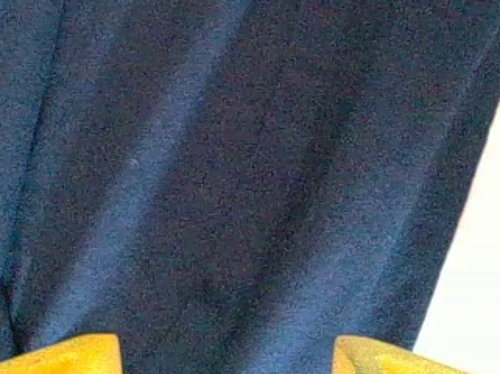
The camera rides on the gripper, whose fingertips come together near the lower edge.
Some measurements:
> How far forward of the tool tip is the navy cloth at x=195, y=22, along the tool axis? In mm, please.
The navy cloth at x=195, y=22 is 154 millimetres ahead.
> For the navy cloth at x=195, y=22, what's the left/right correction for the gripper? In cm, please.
1.1 centimetres to the left, more or less.
